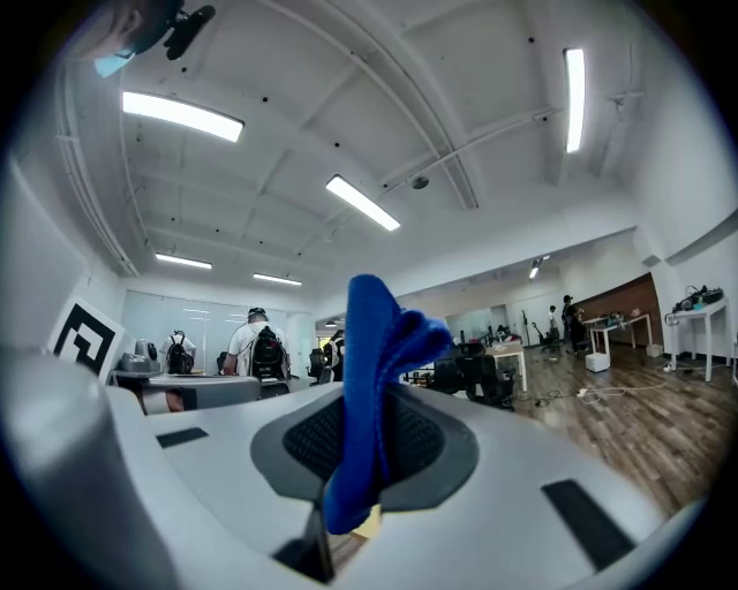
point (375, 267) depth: 4.21 m
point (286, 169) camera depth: 2.14 m
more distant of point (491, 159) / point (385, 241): Point (385, 241)
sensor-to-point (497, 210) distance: 2.52 m
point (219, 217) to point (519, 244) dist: 5.50 m
